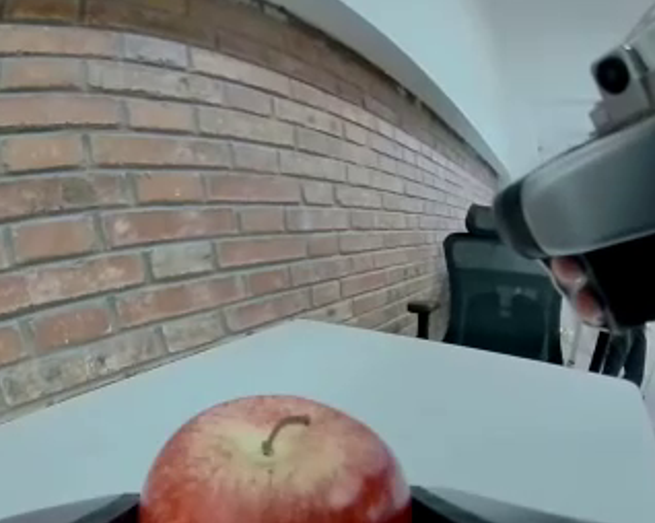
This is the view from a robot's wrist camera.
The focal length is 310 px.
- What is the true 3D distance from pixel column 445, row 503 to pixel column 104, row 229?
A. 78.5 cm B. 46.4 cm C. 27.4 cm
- B. 46.4 cm
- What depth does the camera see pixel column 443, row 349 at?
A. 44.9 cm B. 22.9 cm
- A. 44.9 cm
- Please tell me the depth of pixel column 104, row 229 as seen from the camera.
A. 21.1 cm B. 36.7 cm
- B. 36.7 cm
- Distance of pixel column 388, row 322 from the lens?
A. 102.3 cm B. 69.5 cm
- A. 102.3 cm
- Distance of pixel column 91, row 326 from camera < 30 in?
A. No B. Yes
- B. Yes
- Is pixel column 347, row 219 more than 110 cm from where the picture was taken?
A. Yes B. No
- B. No
